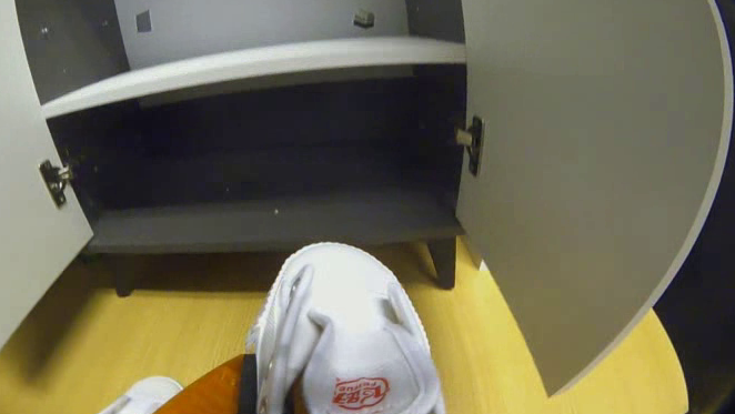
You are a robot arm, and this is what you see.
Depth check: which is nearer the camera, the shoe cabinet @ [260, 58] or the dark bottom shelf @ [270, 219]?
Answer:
the shoe cabinet
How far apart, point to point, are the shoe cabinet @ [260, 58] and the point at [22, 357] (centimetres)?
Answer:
55.5 cm
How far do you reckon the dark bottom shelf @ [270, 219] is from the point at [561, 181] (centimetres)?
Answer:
31.1 cm
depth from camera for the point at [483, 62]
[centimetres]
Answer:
27.9 cm
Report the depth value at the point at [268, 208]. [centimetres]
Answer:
42.6 cm
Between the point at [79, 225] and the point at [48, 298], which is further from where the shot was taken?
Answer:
the point at [48, 298]
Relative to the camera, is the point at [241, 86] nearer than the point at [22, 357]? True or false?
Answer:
false
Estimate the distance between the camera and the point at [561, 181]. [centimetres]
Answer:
21.0 cm
